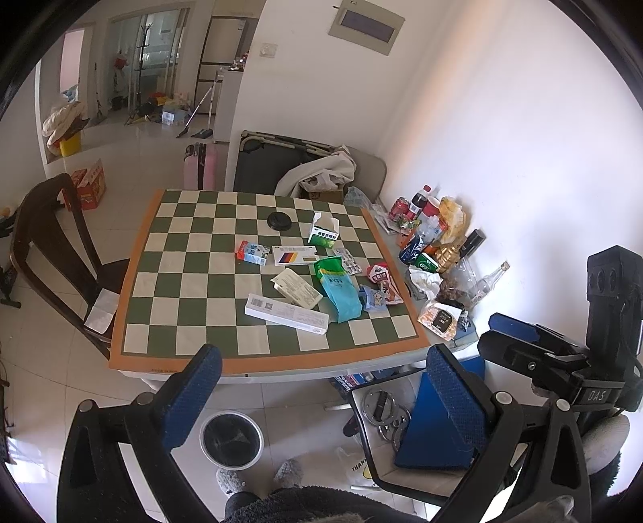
Query: How far off is the spot at (510, 270) from whoever took this picture?
A. 150.5 cm
B. 571.9 cm
C. 293.3 cm
D. 77.2 cm
Result: D. 77.2 cm
Query: What's the camera's distance to the spot at (337, 291)?
A. 62.7 cm
B. 246.9 cm
C. 124.4 cm
Result: A. 62.7 cm
Query: How far does the camera sit from the spot at (317, 149)?
A. 323.2 cm
B. 209.7 cm
C. 88.4 cm
D. 136.1 cm
Result: D. 136.1 cm
Query: Give the depth of the spot at (320, 87) relative to the camera.
A. 113.5 cm
B. 202.8 cm
Result: A. 113.5 cm
